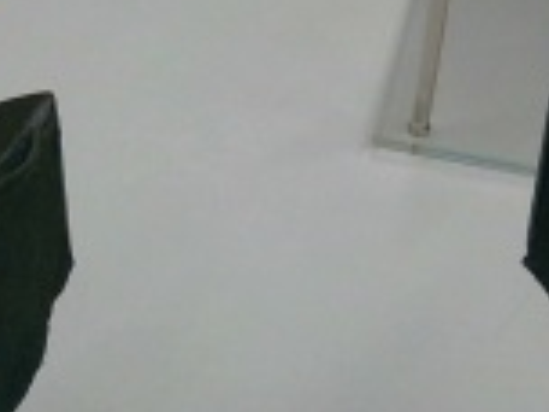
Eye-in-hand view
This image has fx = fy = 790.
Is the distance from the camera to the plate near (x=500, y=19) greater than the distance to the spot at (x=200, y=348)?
yes
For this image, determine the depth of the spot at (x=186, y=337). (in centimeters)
roughly 21.3 centimeters
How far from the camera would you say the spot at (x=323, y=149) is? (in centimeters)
roughly 28.0 centimeters
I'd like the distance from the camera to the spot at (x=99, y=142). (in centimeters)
roughly 27.8 centimeters
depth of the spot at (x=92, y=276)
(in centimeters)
roughly 22.9 centimeters
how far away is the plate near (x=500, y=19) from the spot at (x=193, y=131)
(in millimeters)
roughly 163 millimeters
